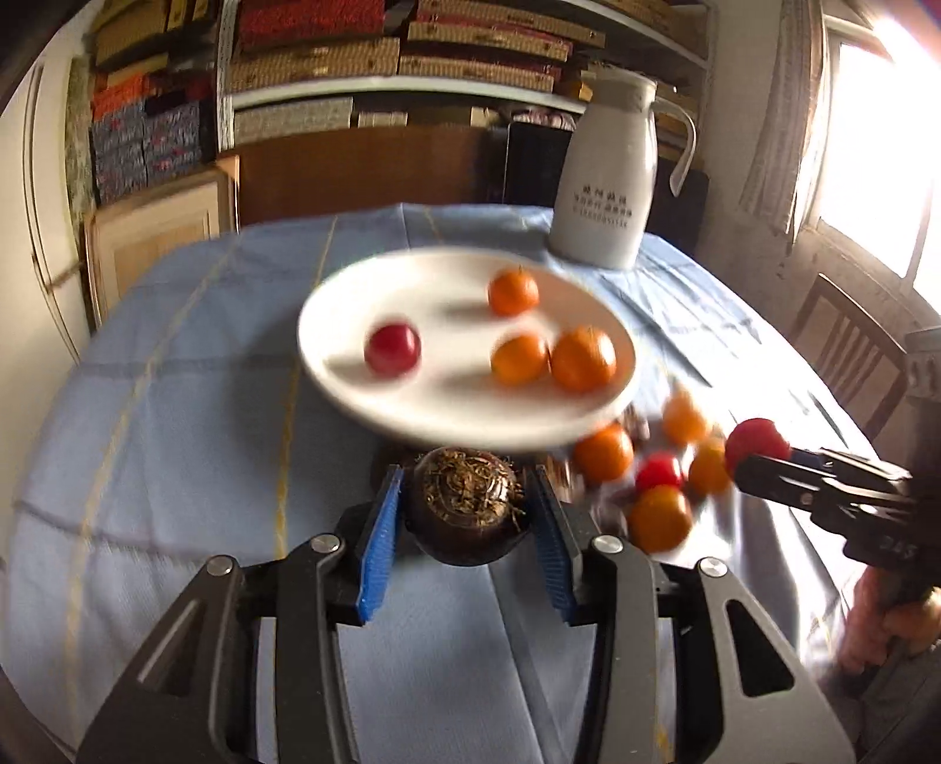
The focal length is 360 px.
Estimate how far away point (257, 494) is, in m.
0.176
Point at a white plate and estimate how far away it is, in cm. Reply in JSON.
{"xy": [352, 306], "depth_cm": 29.1}
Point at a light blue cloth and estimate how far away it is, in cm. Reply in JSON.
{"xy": [176, 365], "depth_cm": 24.2}
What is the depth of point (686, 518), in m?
0.155
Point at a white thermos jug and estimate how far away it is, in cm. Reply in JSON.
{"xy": [606, 176], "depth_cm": 39.2}
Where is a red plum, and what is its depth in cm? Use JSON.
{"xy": [392, 349], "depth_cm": 22.5}
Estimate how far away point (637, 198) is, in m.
0.404
